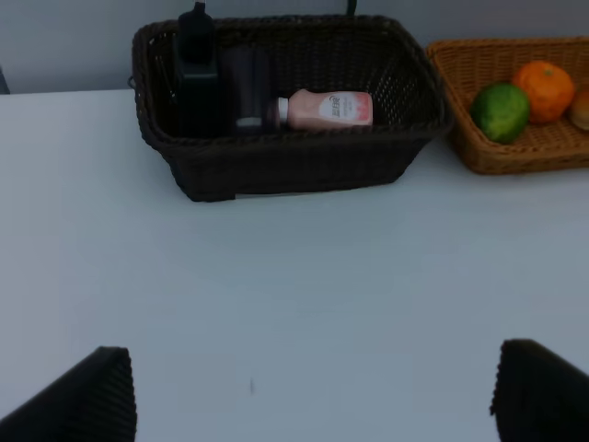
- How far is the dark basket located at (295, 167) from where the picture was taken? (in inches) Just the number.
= 21.1
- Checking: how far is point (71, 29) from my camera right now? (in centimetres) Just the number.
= 63.7
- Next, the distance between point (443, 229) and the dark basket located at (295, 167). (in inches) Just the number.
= 6.6
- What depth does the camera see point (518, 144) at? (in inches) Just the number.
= 25.5
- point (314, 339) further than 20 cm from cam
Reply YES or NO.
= YES
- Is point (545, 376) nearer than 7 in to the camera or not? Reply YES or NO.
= YES
